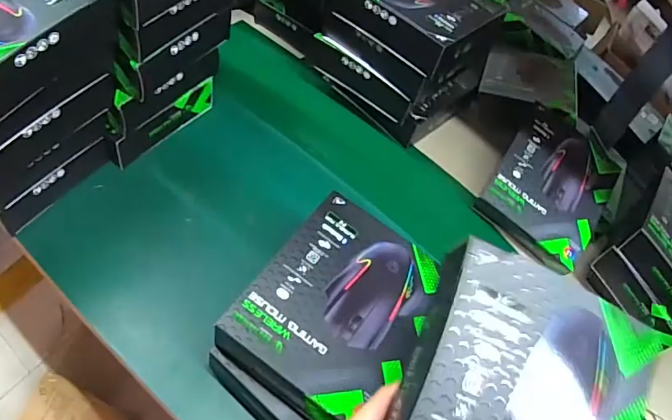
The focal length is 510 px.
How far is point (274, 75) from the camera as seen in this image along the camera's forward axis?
76.6 cm

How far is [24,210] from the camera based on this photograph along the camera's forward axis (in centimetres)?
49.1

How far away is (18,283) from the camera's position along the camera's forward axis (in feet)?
3.772

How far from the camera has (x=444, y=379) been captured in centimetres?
25.8

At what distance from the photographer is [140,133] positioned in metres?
0.564

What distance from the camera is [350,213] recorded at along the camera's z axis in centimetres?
48.5

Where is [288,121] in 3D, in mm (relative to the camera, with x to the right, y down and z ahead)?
(-65, -130, 735)

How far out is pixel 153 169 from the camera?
58.4 centimetres

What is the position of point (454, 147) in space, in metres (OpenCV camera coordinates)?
(0.177, -0.096, 0.731)

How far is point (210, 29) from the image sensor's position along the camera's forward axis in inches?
21.49

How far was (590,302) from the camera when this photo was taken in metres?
0.280
